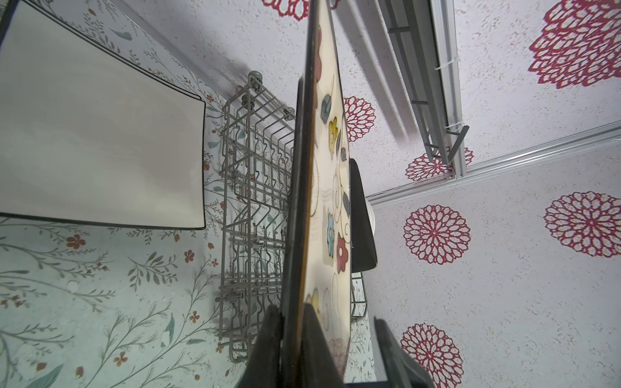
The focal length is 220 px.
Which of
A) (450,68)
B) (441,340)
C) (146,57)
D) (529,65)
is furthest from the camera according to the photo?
(441,340)

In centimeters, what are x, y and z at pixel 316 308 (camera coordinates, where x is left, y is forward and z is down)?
(-1.2, 10.8, 5.4)

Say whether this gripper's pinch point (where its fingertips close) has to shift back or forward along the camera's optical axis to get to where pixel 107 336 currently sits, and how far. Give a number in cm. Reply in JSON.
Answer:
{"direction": "forward", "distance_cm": 13.7}

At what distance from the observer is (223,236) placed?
0.382 m

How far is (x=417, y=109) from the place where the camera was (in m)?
0.433

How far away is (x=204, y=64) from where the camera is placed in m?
0.466

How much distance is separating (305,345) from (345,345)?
0.132 m

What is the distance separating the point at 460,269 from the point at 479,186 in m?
0.287

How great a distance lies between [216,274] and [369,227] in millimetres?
265

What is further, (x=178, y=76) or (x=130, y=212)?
(x=178, y=76)

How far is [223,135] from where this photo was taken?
0.441 m

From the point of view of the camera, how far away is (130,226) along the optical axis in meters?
0.251

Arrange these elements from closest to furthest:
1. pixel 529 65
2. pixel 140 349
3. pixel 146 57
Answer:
1. pixel 140 349
2. pixel 146 57
3. pixel 529 65

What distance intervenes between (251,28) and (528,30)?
0.529 m

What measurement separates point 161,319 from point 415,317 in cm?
80.1

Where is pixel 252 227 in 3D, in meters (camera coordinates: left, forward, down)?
(0.081, 0.445, 0.067)

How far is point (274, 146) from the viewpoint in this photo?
584mm

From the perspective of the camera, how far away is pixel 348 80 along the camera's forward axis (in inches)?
19.96

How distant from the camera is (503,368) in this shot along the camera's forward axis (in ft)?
1.951

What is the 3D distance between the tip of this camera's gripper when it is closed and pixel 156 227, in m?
0.245

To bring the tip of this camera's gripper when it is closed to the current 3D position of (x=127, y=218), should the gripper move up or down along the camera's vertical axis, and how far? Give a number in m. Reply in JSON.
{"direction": "up", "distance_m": 0.023}

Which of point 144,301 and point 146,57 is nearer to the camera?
point 144,301

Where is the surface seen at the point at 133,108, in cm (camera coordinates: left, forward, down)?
(20.9, 28.8, -10.4)

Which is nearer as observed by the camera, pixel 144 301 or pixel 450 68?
pixel 144 301

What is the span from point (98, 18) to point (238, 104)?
25.1cm

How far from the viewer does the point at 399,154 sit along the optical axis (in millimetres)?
737

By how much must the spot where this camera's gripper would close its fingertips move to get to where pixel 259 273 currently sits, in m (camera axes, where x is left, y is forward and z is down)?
(0.062, 0.333, 0.098)
